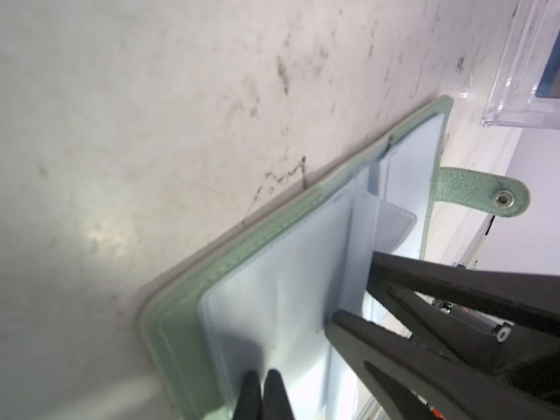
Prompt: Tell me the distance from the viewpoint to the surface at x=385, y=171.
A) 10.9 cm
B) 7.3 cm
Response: A) 10.9 cm

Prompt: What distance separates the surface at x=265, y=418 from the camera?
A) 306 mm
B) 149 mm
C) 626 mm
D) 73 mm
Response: D) 73 mm

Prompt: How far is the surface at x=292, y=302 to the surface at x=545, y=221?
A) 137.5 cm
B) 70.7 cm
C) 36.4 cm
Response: B) 70.7 cm

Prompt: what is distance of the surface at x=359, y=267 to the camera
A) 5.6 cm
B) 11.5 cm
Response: B) 11.5 cm

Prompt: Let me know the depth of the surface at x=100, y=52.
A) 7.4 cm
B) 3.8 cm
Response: B) 3.8 cm

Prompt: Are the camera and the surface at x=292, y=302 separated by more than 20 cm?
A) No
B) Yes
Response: A) No

